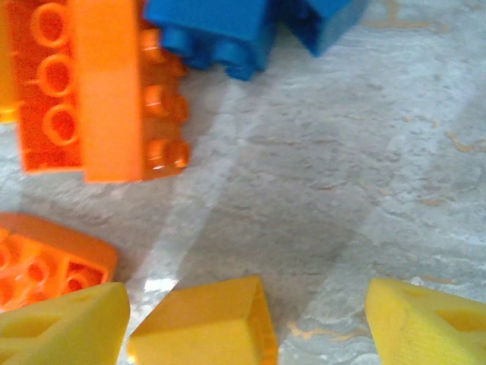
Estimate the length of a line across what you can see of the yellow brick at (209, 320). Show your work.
Actual size ≈ 4.5 cm
Endpoints: (145, 320), (271, 320)
Apparent size = 271 - 145 = 126 px
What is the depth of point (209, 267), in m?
0.117
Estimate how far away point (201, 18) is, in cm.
7.8
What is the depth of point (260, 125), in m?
0.108
